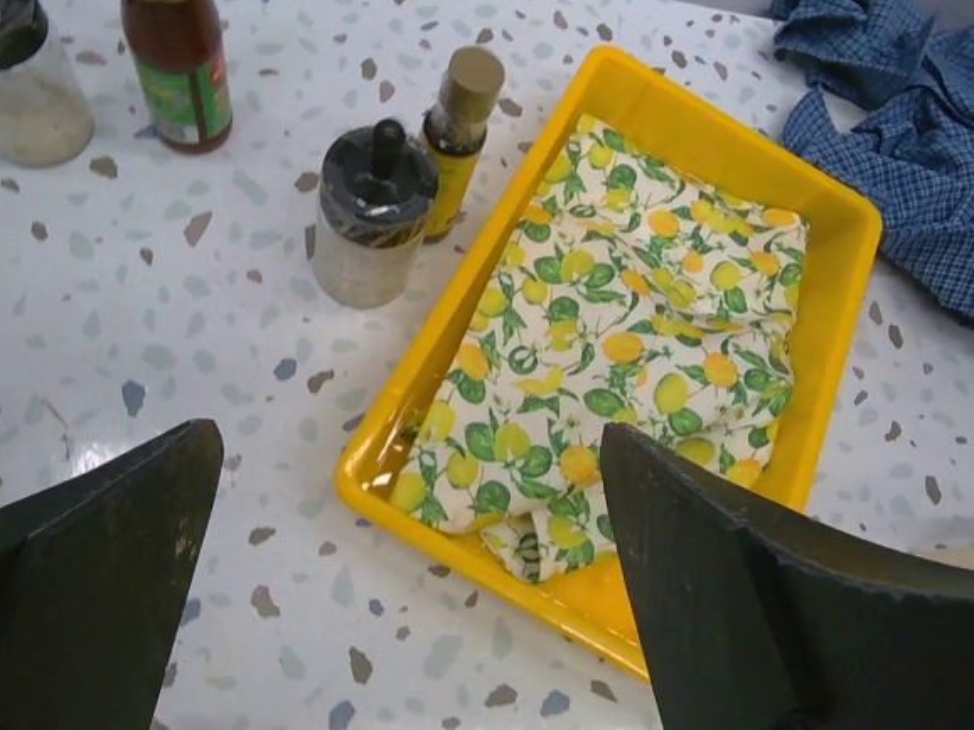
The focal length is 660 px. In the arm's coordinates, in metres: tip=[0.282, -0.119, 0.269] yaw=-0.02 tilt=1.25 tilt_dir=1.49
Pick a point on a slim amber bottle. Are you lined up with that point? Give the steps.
Slim amber bottle: pixel (455, 123)
Spot straight below the gripper: (344, 541)
Gap right in the picture: about 0.039 m
Gap up in the picture: about 0.200 m
Picture right, in the arm's axes = (cos(yaw), sin(yaw)) = (cos(-0.02), sin(-0.02)) = (1.000, -0.020)
Picture up, in the arm's axes = (-sin(yaw), cos(yaw)) = (0.020, 1.000)
Move = gap right * picture right + gap up * picture up = 0.039 * (1.000, -0.020) + 0.200 * (0.020, 1.000) = (0.043, 0.199) m
New position = tip + move = (0.282, -0.119) + (0.043, 0.199) = (0.325, 0.080) m
Length of the move = sqrt(0.043^2 + 0.199^2) = 0.204 m
Lined up (within 0.02 m)? 0.204 >= 0.02, so no
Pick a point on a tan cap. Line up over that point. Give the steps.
Tan cap: pixel (474, 76)
Spot straight below the gripper: (344, 541)
Gap right in the picture: about 0.042 m
Gap up in the picture: about 0.206 m
Picture right, in the arm's axes = (cos(yaw), sin(yaw)) = (cos(-0.02), sin(-0.02)) = (1.000, -0.020)
Picture up, in the arm's axes = (-sin(yaw), cos(yaw)) = (0.020, 1.000)
Move = gap right * picture right + gap up * picture up = 0.042 * (1.000, -0.020) + 0.206 * (0.020, 1.000) = (0.046, 0.205) m
New position = tip + move = (0.282, -0.119) + (0.046, 0.205) = (0.328, 0.086) m
Length of the move = sqrt(0.046^2 + 0.205^2) = 0.210 m
Lined up before moving (within 0.02 m)? 0.210 >= 0.02, so no
